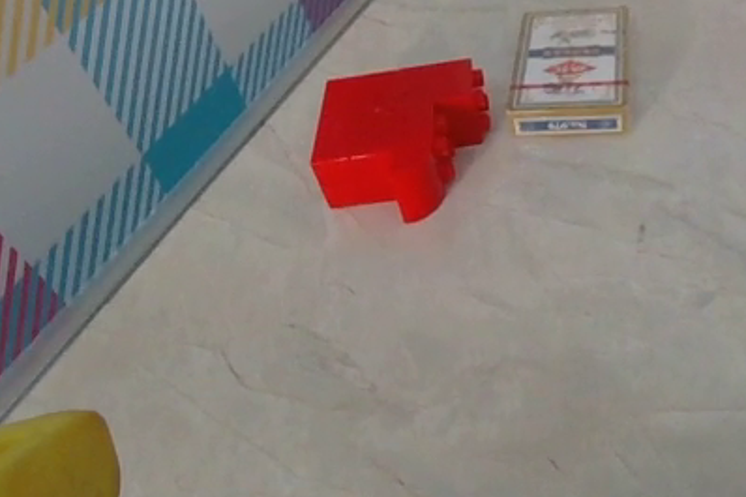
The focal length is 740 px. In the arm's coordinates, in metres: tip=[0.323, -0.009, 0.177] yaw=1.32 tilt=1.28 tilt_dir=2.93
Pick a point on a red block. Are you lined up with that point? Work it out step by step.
Red block: pixel (396, 139)
Going straight down, the gripper lands: below the image
Error right in the image ≈ -0.053 m
Error up in the image ≈ 0.217 m
Image right, in the arm's axes = (cos(yaw), sin(yaw)) = (cos(1.32), sin(1.32)) = (0.248, 0.969)
Image up, in the arm's axes = (-sin(yaw), cos(yaw)) = (-0.969, 0.248)
Move = error right · image right + error up · image up = -0.053 · (0.248, 0.969) + 0.217 · (-0.969, 0.248) = (-0.223, 0.002) m
Goal = tip + move = (0.323, -0.009) + (-0.223, 0.002) = (0.100, -0.007) m
Distance to move = √((-0.223)² + 0.002²) = 0.223 m
Lined up (within 0.02 m)? 0.223 ≥ 0.02, so no
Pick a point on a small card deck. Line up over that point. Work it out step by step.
Small card deck: pixel (568, 70)
Going straight down, the gripper lands: below the image
Error right in the image ≈ 0.030 m
Error up in the image ≈ 0.269 m
Image right, in the arm's axes = (cos(yaw), sin(yaw)) = (cos(1.32), sin(1.32)) = (0.248, 0.969)
Image up, in the arm's axes = (-sin(yaw), cos(yaw)) = (-0.969, 0.248)
Move = error right · image right + error up · image up = 0.030 · (0.248, 0.969) + 0.269 · (-0.969, 0.248) = (-0.253, 0.096) m
Goal = tip + move = (0.323, -0.009) + (-0.253, 0.096) = (0.070, 0.087) m
Distance to move = √((-0.253)² + 0.096²) = 0.271 m
Already lined up (within 0.02 m)? 0.271 ≥ 0.02, so no
